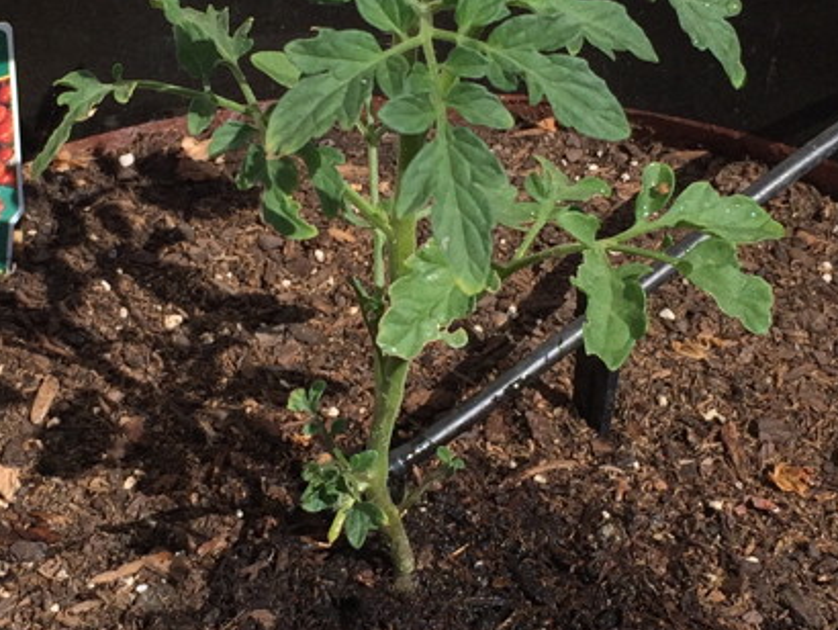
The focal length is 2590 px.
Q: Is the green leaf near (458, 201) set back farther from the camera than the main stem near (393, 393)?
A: no
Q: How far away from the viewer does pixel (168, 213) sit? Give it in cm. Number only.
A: 120.5
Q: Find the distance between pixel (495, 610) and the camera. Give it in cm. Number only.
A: 103.0
